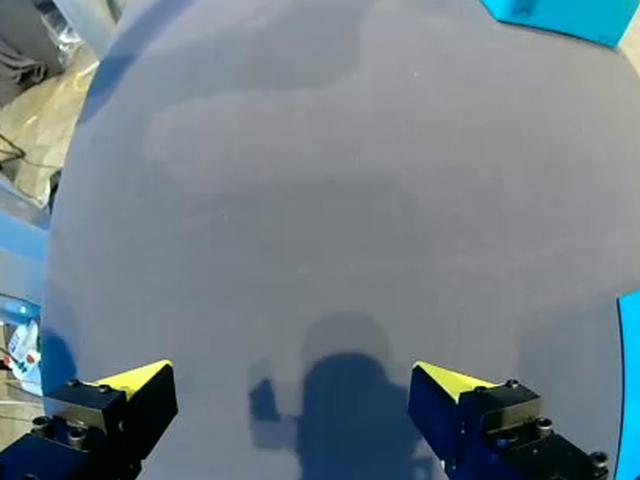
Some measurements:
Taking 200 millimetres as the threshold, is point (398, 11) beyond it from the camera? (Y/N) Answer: Y.
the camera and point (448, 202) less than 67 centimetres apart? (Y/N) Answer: Y.
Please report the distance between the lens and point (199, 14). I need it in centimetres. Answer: 41 centimetres.
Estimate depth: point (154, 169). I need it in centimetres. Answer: 32 centimetres.
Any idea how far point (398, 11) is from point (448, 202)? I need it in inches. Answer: 12 inches.
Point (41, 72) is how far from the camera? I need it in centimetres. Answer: 161 centimetres.
